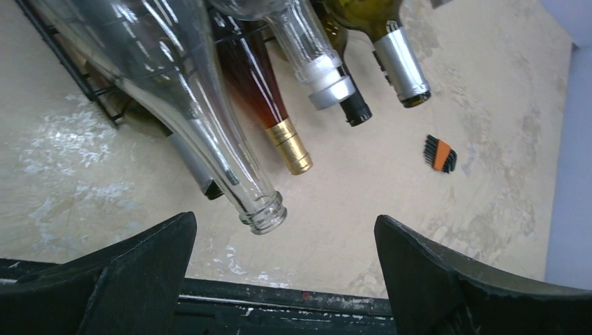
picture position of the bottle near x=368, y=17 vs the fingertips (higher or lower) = higher
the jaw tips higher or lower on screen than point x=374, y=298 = higher
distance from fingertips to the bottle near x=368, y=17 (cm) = 19.3
